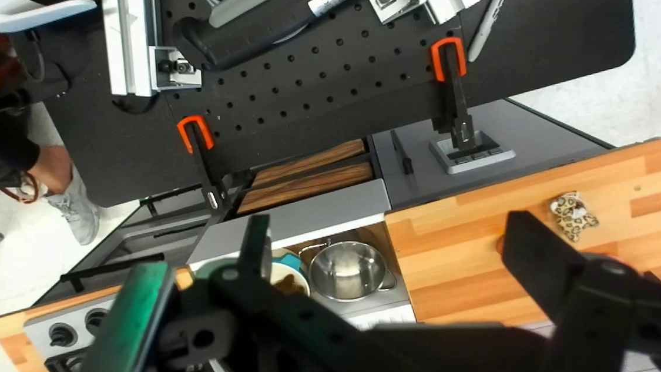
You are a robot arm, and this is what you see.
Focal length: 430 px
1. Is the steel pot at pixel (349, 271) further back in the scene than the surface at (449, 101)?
Yes
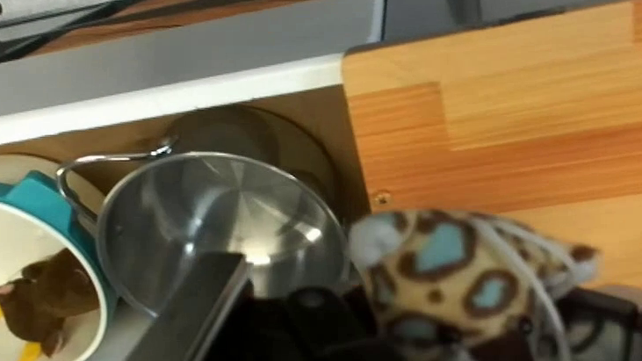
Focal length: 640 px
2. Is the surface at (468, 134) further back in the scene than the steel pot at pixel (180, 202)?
No
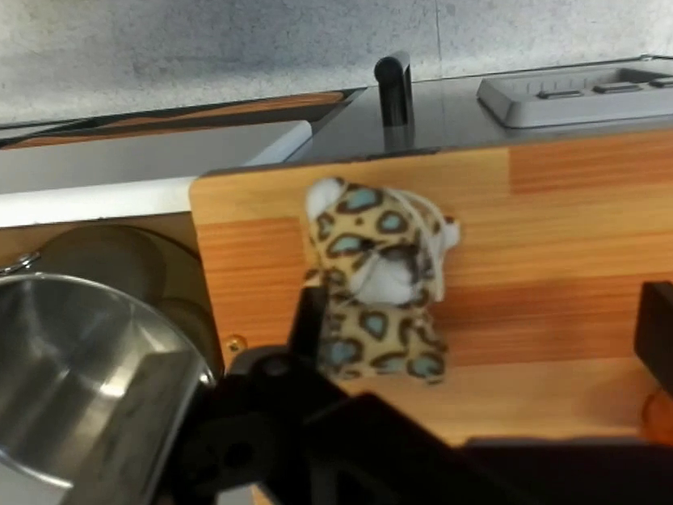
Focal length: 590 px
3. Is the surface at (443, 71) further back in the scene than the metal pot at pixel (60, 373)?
Yes
